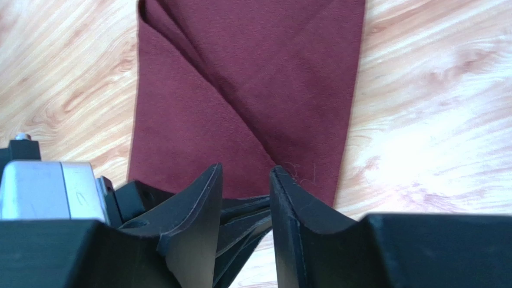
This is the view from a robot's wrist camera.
The straight-line distance between the gripper tips and the soft dark red cloth napkin seen at (250,43) is seventeen centimetres.
